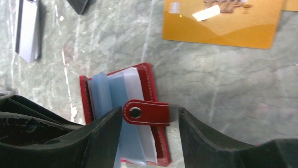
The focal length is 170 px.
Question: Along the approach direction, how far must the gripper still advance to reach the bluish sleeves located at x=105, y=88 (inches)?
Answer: 0.7

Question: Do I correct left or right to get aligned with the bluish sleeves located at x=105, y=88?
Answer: left

